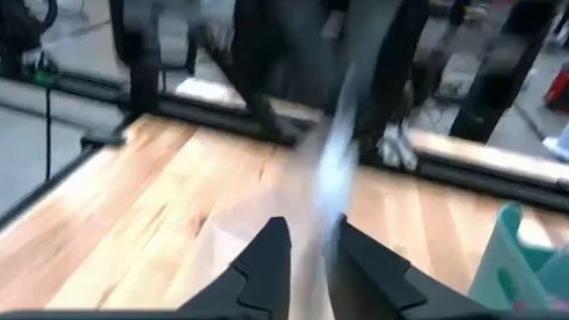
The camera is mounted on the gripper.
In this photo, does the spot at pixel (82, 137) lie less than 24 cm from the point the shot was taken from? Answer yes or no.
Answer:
no
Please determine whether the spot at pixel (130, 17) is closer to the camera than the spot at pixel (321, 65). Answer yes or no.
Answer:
no
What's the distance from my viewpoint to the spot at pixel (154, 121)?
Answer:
61.3 cm
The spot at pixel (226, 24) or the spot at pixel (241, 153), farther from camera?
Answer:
the spot at pixel (241, 153)
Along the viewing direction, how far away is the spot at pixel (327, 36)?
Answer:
11.8 cm
